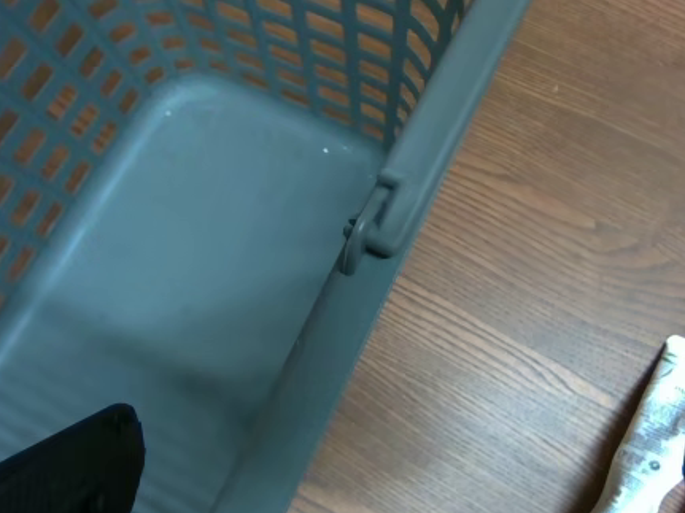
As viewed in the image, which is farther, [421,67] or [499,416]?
[499,416]

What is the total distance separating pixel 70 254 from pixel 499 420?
1.152 ft

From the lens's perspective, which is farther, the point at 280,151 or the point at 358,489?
the point at 280,151

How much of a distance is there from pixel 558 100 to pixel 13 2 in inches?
15.81

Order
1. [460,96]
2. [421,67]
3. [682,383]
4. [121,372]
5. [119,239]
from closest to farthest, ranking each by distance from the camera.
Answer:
[460,96] < [421,67] < [682,383] < [121,372] < [119,239]

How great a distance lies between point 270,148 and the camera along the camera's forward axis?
430 millimetres

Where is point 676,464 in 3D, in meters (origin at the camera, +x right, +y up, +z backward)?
(0.228, -0.143, -0.325)

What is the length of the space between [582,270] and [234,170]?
0.965 ft

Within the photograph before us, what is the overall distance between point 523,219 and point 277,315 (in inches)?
8.43

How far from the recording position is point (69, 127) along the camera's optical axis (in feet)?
1.282

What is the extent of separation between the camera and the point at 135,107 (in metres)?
0.431

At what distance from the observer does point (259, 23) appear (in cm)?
35.2

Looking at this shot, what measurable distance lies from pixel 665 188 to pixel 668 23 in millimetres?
172

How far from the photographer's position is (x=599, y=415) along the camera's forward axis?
37.1cm

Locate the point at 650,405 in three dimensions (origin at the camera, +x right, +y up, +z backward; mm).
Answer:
(224, -109, -348)

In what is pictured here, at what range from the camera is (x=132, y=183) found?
1.424 ft

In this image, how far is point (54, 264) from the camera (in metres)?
0.418

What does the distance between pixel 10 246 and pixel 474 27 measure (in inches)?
14.22

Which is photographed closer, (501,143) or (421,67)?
(421,67)

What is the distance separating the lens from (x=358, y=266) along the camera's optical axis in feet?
0.462

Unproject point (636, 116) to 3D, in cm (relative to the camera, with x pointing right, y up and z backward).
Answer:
(26.3, 12.6, -43.0)

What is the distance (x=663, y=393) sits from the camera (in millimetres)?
347

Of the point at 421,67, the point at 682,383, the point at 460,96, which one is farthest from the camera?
the point at 682,383
